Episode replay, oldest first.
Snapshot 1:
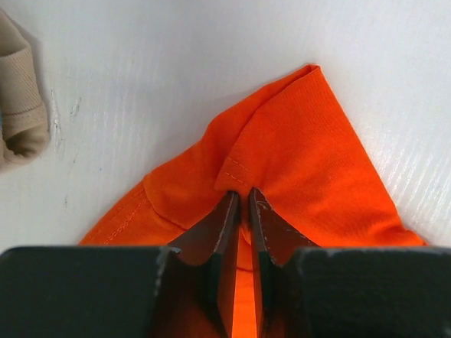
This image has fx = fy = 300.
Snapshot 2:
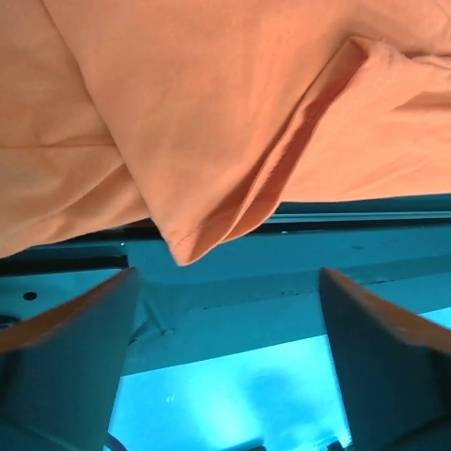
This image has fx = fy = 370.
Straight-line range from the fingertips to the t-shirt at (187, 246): 5.5 cm.
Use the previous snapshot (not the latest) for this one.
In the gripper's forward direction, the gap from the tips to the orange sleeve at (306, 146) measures 1.8 cm.
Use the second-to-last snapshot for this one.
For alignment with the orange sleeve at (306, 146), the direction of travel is right.
